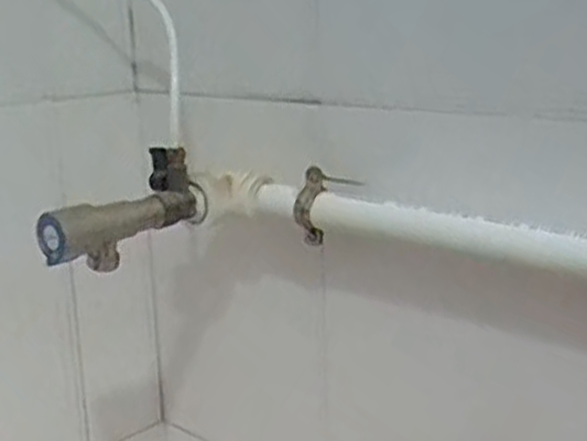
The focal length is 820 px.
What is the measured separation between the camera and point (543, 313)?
0.459m

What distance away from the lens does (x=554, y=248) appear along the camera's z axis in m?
0.420

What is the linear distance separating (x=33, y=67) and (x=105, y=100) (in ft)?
0.218

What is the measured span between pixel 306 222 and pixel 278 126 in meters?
0.076

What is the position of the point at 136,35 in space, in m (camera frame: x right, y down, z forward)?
(-0.126, -0.147, 0.654)

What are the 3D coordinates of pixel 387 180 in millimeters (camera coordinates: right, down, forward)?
(59, -25, 521)

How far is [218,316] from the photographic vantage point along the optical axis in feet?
2.180

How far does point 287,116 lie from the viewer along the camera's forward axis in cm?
55.1

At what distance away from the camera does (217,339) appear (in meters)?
0.674

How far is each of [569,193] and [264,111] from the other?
21.2 cm

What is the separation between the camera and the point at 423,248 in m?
0.481

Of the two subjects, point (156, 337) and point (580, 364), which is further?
point (156, 337)

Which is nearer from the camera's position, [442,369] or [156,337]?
[442,369]

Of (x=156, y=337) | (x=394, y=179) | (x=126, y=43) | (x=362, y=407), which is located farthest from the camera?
(x=156, y=337)

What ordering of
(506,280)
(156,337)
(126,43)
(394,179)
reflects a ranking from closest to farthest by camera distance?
(506,280) < (394,179) < (126,43) < (156,337)

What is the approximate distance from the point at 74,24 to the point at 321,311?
27.8 cm

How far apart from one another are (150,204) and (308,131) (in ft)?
0.372

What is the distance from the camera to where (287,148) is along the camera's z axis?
561 millimetres

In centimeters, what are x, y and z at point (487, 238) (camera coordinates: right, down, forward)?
(10.3, 1.0, 44.3)

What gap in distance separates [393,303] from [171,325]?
0.245 m

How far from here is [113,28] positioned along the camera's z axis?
0.638 meters

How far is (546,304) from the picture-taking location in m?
0.452
